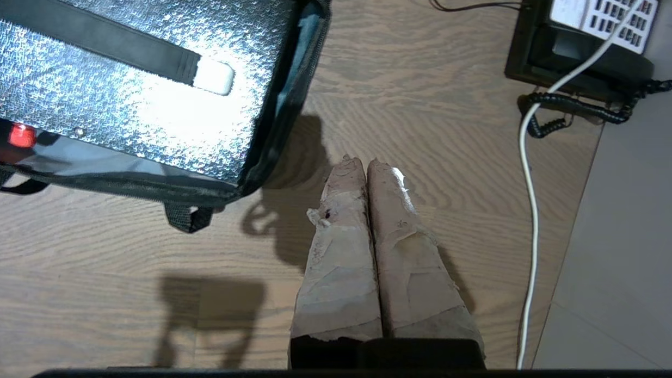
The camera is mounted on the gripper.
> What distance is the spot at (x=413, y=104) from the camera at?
Around 48.7 centimetres.
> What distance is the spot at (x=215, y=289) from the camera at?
Around 47.1 centimetres.
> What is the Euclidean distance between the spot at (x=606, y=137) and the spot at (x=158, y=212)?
Around 68.1 centimetres.
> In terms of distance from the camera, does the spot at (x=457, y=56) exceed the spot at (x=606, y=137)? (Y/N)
N.
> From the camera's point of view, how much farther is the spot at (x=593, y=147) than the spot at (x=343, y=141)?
Around 10.4 centimetres.
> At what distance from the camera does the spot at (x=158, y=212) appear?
Around 43.3 centimetres.
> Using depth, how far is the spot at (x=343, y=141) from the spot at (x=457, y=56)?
Around 20.0 centimetres.
